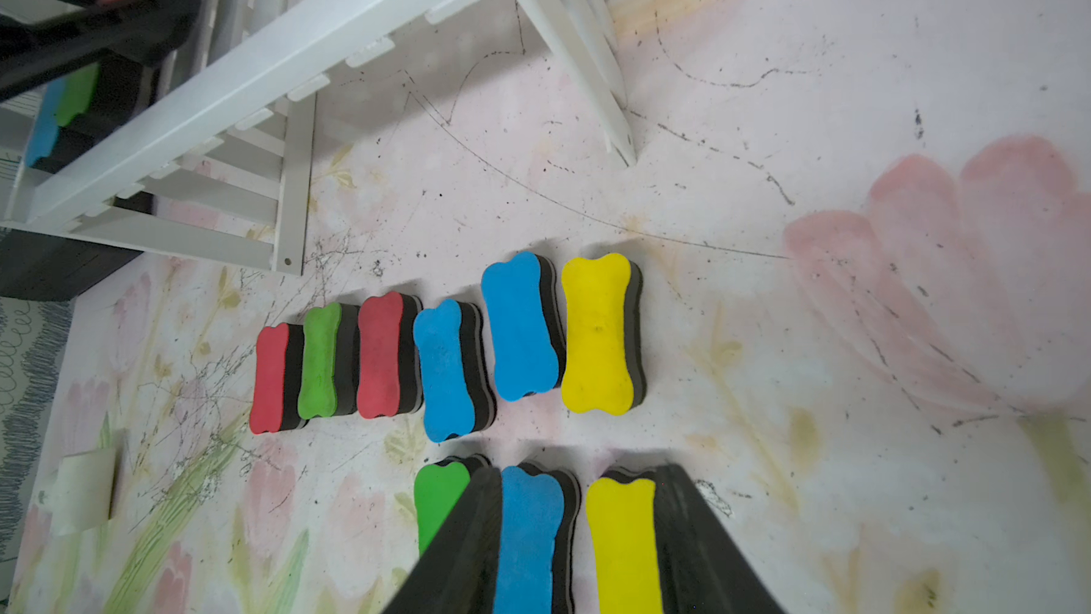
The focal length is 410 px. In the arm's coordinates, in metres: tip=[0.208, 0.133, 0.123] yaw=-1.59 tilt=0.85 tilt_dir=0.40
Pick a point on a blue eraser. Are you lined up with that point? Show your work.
Blue eraser: pixel (520, 281)
Going straight down, the gripper lands at: (675, 437)
Offset right in the image ≈ -0.075 m
Offset up in the image ≈ 0.072 m
Image right, in the arm's axes = (cos(yaw), sin(yaw)) = (cos(-1.59), sin(-1.59)) = (-0.019, -1.000)
Image up, in the arm's axes = (-sin(yaw), cos(yaw)) = (1.000, -0.019)
Move = offset right × image right + offset up × image up = -0.075 × (-0.019, -1.000) + 0.072 × (1.000, -0.019) = (0.073, 0.074) m
Goal = tip + move = (0.208, 0.133) + (0.073, 0.074) = (0.281, 0.207) m
Length of the move = √(0.073² + 0.074²) = 0.104 m
Lined up (within 0.02 m)? 0.104 ≥ 0.02, so no
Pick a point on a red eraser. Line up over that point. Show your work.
Red eraser: pixel (390, 370)
Going straight down, the gripper lands at: (675, 437)
Offset right in the image ≈ -0.167 m
Offset up in the image ≈ 0.028 m
Image right, in the arm's axes = (cos(yaw), sin(yaw)) = (cos(-1.59), sin(-1.59)) = (-0.019, -1.000)
Image up, in the arm's axes = (-sin(yaw), cos(yaw)) = (1.000, -0.019)
Move = offset right × image right + offset up × image up = -0.167 × (-0.019, -1.000) + 0.028 × (1.000, -0.019) = (0.031, 0.166) m
Goal = tip + move = (0.208, 0.133) + (0.031, 0.166) = (0.239, 0.299) m
Length of the move = √(0.031² + 0.166²) = 0.169 m
Lined up before moving (within 0.02 m)? 0.169 ≥ 0.02, so no
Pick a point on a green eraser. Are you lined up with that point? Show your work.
Green eraser: pixel (329, 327)
Going straight down, the gripper lands at: (675, 437)
Offset right in the image ≈ -0.226 m
Offset up in the image ≈ 0.055 m
Image right, in the arm's axes = (cos(yaw), sin(yaw)) = (cos(-1.59), sin(-1.59)) = (-0.019, -1.000)
Image up, in the arm's axes = (-sin(yaw), cos(yaw)) = (1.000, -0.019)
Move = offset right × image right + offset up × image up = -0.226 × (-0.019, -1.000) + 0.055 × (1.000, -0.019) = (0.059, 0.225) m
Goal = tip + move = (0.208, 0.133) + (0.059, 0.225) = (0.267, 0.358) m
Length of the move = √(0.059² + 0.225²) = 0.233 m
Lined up (within 0.02 m)? 0.233 ≥ 0.02, so no
